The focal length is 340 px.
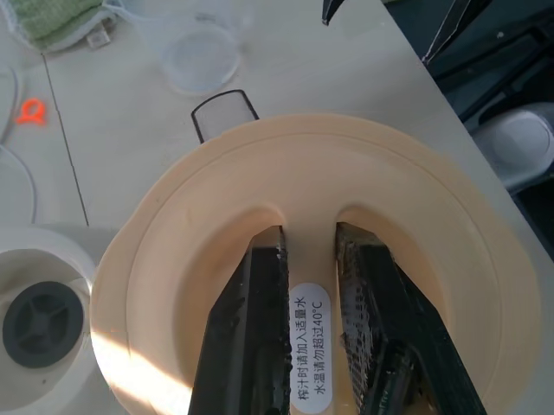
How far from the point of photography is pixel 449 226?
0.100m

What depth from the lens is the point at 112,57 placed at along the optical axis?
387mm

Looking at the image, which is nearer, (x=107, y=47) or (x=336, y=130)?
(x=336, y=130)

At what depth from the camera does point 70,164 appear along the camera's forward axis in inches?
13.91

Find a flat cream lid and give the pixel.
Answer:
(217, 224)

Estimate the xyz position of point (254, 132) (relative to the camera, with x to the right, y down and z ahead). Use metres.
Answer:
(-0.006, -0.024, 0.106)

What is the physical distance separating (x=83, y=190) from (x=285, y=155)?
311 millimetres

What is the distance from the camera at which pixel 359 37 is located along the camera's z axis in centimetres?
37.2

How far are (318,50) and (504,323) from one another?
1.133ft

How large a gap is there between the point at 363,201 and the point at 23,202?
0.372 metres

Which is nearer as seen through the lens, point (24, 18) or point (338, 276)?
point (338, 276)

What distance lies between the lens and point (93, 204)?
340mm

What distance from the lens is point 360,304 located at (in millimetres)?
70

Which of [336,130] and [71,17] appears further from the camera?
[71,17]

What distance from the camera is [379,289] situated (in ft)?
0.220

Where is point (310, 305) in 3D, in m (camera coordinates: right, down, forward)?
(0.010, 0.027, 0.094)

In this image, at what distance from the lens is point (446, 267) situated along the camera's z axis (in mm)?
98

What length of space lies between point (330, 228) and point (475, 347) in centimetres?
5.2
